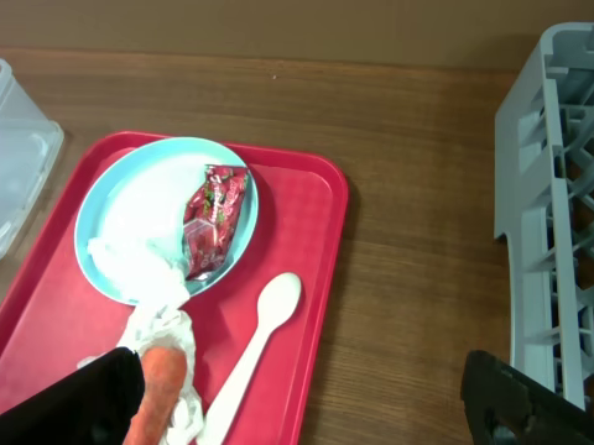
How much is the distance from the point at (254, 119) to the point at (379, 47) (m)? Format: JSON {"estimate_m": 0.166}
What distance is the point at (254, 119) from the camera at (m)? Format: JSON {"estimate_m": 0.460}
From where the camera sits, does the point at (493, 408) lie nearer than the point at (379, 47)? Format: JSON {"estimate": true}
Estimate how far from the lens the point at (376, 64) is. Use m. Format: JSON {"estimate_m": 0.478}
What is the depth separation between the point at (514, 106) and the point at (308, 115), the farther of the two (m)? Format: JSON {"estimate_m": 0.081}
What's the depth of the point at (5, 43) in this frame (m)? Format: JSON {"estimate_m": 0.567}
